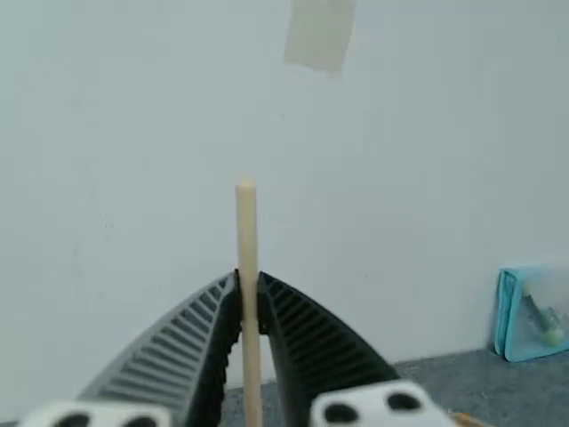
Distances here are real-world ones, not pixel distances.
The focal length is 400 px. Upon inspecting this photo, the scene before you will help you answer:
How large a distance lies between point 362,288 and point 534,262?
21.4 centimetres

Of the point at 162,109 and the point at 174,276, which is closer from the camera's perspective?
the point at 162,109

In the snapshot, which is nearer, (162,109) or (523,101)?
(162,109)

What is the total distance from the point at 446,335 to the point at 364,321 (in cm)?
11.3

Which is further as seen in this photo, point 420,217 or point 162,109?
point 420,217

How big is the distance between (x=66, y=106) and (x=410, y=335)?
40.5 cm

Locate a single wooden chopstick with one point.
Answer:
(246, 249)

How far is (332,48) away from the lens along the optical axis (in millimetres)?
330

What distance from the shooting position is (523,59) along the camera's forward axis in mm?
368

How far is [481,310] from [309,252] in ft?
0.767

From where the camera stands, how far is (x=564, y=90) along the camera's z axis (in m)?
0.390

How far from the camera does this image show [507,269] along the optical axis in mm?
454

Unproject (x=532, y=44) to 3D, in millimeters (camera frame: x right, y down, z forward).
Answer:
(226, -154, 364)

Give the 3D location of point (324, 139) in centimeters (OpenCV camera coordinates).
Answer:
(3.7, -6.7, 35.5)

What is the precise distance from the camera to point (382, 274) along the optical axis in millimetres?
419

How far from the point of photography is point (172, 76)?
306 millimetres

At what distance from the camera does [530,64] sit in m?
0.371

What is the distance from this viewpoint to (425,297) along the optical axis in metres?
0.443
